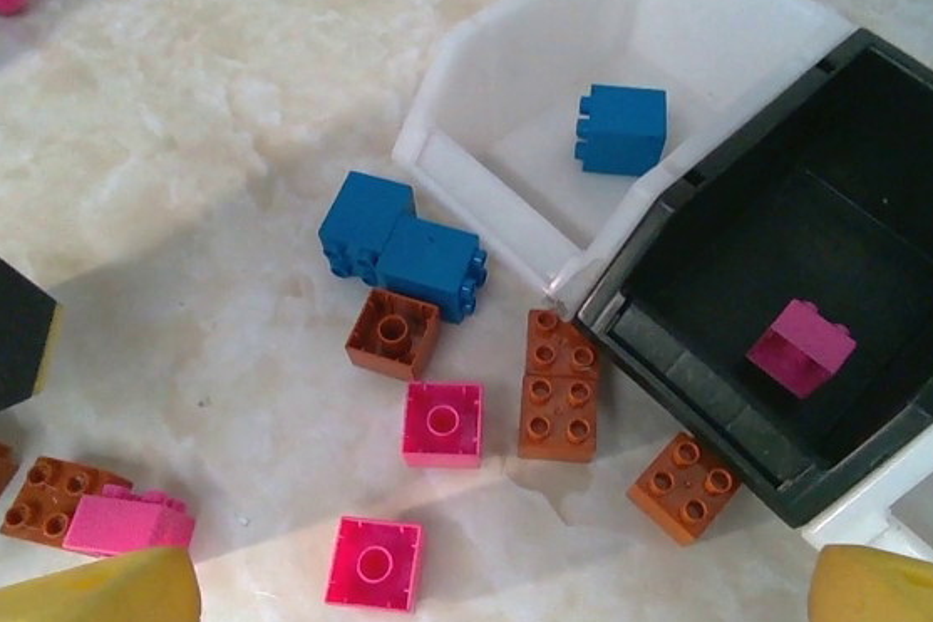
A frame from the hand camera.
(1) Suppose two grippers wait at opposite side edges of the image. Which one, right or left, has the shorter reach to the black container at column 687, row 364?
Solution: Right.
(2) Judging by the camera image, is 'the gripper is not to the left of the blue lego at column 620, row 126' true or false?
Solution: False.
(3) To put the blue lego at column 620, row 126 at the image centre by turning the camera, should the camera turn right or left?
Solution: Right.
